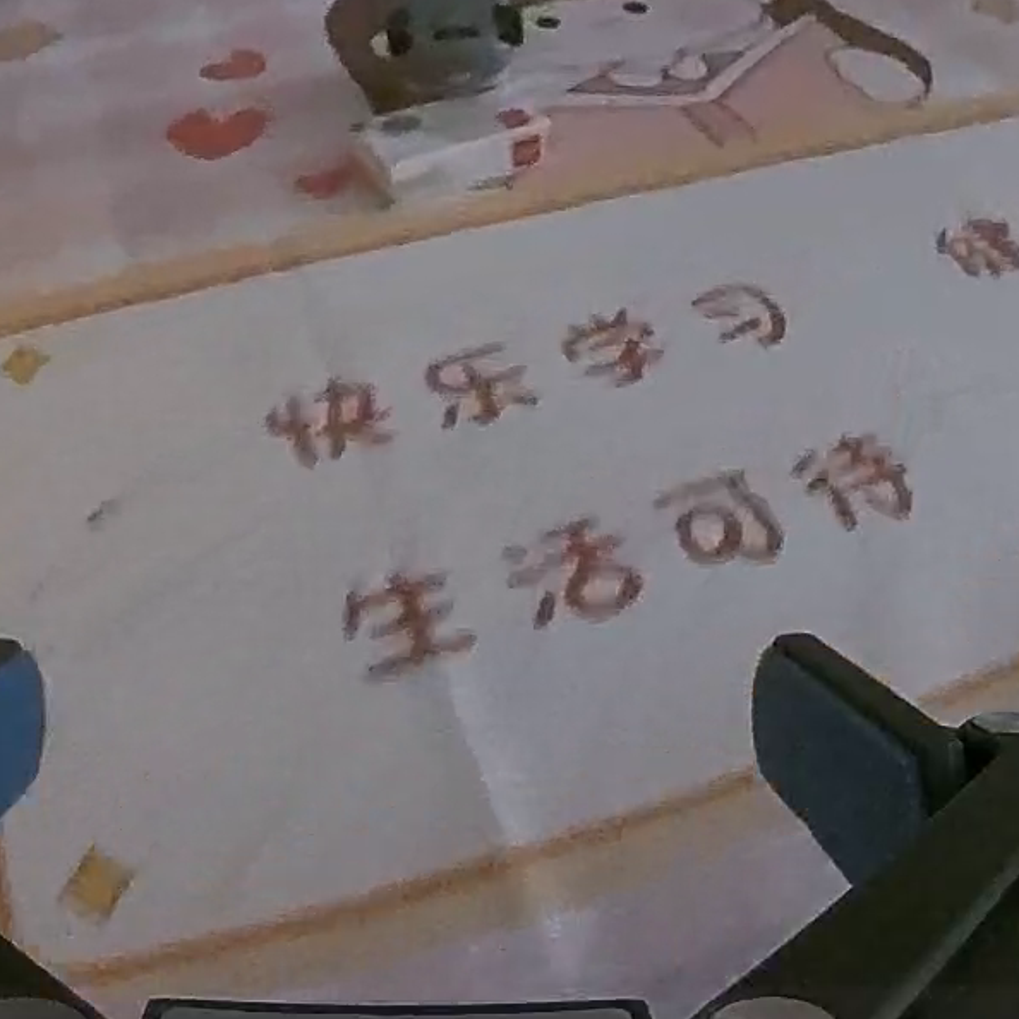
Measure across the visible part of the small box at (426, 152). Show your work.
Real span ≈ 5.5 cm
Edges: (362, 165), (545, 130)
Span in pixels = √((545 − 362)² + (165 − 130)²) = 186 px
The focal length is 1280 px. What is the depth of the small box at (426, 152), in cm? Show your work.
Distance = focal length × real span / span in pixels = 1280 × 5.5 / 186 = 37.8 cm
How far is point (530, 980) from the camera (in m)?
0.19
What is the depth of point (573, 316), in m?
0.32
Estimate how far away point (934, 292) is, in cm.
31.7
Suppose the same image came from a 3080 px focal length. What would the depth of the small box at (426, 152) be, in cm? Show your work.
Distance = focal length × real span / span in pixels = 3080 × 5.5 / 186 = 91.1 cm
